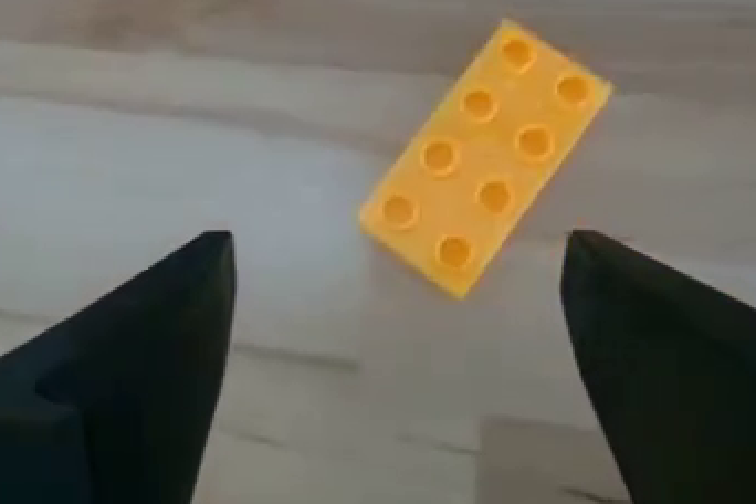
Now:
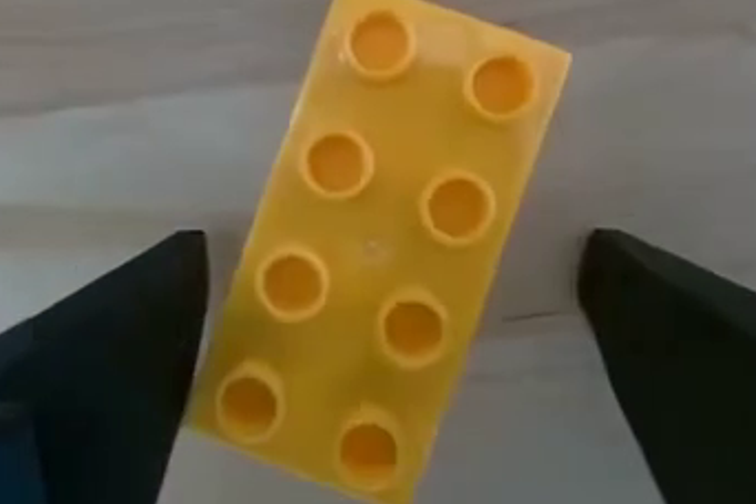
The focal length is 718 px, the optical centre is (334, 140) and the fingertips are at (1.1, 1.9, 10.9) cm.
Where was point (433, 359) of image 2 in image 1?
[500, 214]
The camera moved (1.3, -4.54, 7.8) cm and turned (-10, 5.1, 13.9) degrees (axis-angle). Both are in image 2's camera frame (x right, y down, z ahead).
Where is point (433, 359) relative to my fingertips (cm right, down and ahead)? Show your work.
Same point in image 1: (500, 214)
Lens distortion: small
Without the rotation = (500, 214) rotated by (10, -5.1, -13.9) degrees = (432, 55)
Parallax in y = 55 − 359 = -304 px
Pixels from centre = 55 − 140 = -85 px
Depth = (focal length × move down − pixels from centre × move ahead) / parallax = (718 × (-4.54) − (-85) × 7.8) / (-304) = (-3259.72 − (-663)) / (-304) = -2596.72 / (-304) = 8.5 cm
Right of the camera = (x − centre x) × depth / focal length = (433 − 334) × 8.5 / 718 = 1.2 cm
Down from the camera = (y − centre y) × depth / focal length = (359 − 140) × 8.5 / 718 = 2.6 cm
From the fingertips = (right, down, depth) − fingertips = (1.2, 2.6, 8.5) − (1.1, 1.9, 10.9) = (0.1, 0.7, -2.4) cm
If I closed now, would that point be between the fingertips? yes
